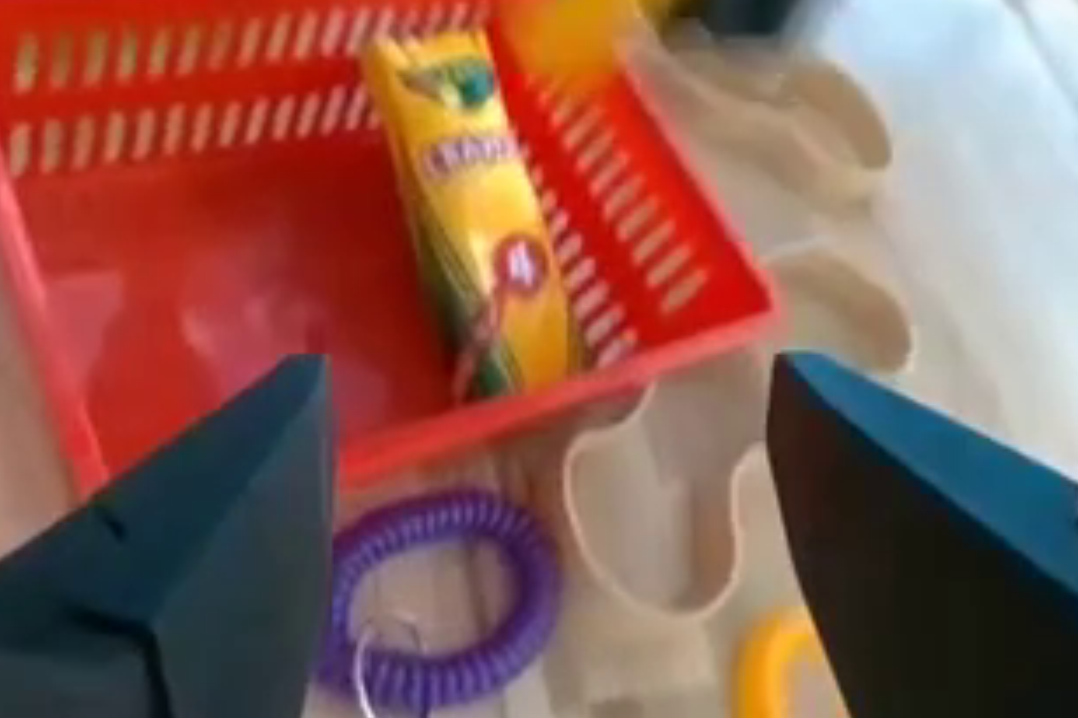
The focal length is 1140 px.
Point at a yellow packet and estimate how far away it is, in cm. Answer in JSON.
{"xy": [432, 78], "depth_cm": 26.8}
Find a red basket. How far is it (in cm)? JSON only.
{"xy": [159, 96], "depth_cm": 25.4}
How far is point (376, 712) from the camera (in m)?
0.22
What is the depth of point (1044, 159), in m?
0.44
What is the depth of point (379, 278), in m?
0.28
